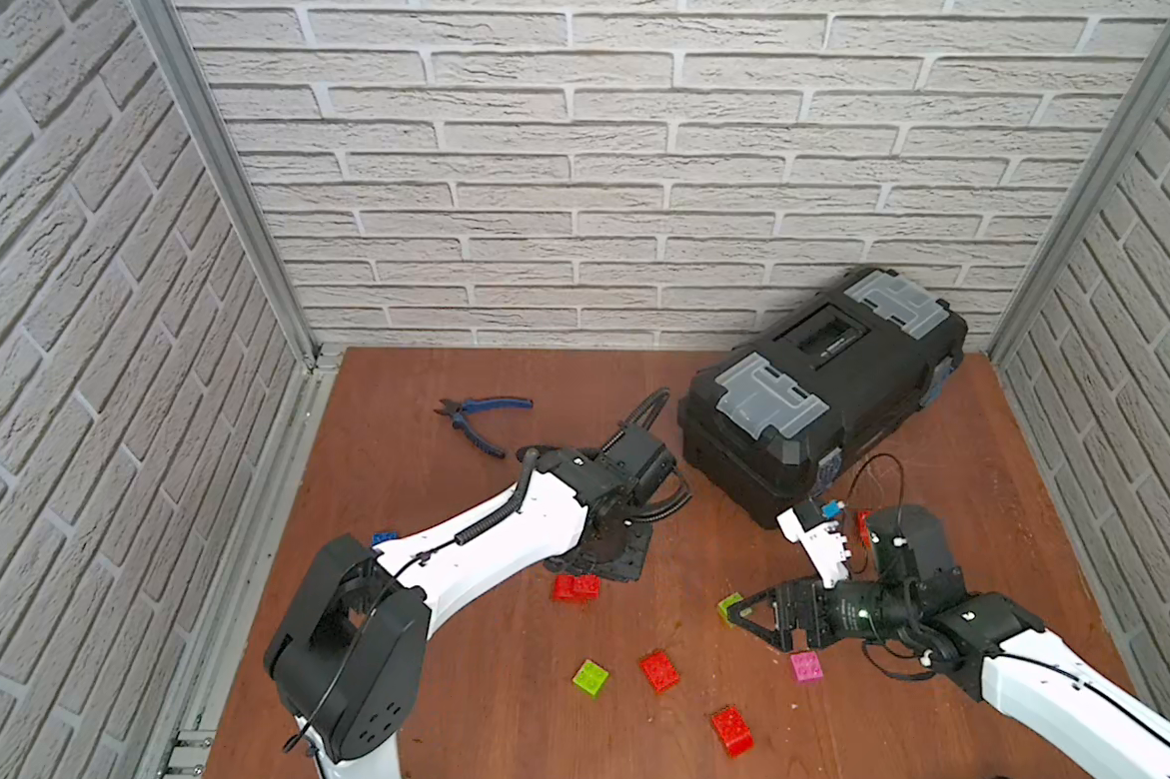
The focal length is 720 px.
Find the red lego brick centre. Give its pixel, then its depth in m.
(658, 669), 0.878 m
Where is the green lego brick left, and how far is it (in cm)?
(589, 677), 86.8 cm
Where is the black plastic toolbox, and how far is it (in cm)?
(763, 427), 90.5 cm
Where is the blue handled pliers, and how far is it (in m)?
(459, 412), 1.125 m
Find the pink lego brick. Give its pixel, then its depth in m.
(805, 664), 0.881 m
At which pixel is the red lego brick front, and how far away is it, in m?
(733, 731), 0.832 m
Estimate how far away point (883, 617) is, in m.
0.684
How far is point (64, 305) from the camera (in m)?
0.712
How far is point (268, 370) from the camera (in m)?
1.151
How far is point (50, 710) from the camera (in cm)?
70.7
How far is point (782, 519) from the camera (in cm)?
76.7
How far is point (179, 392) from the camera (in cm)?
90.7
